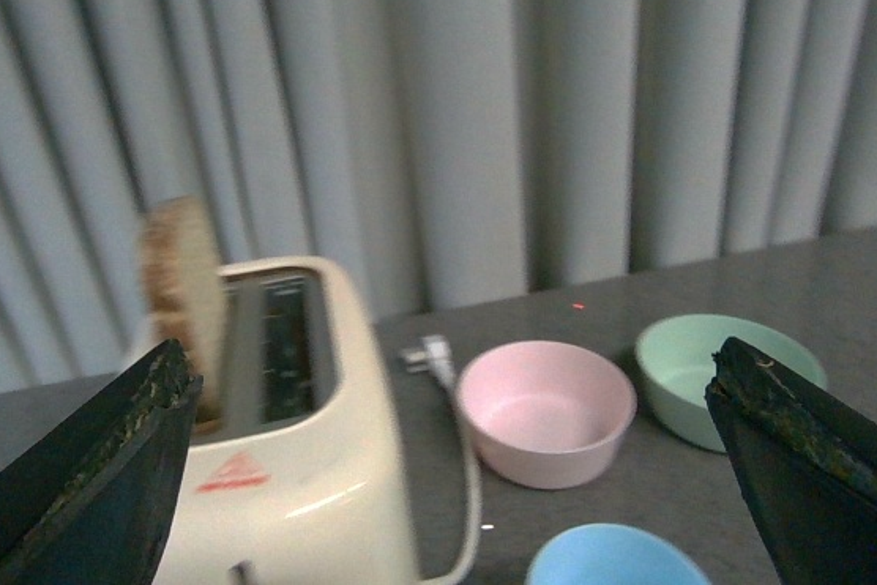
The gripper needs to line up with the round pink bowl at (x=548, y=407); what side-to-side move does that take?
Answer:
114 millimetres to the right
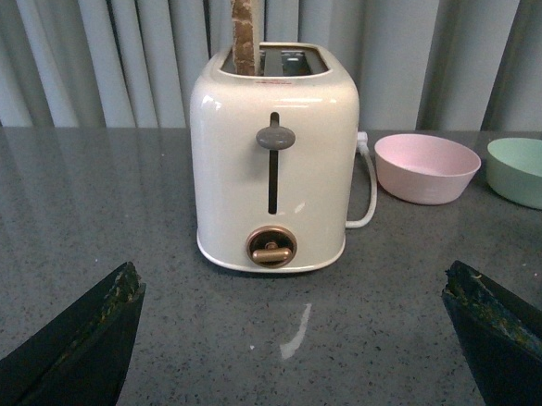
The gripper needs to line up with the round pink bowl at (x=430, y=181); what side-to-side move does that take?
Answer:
179 millimetres to the right
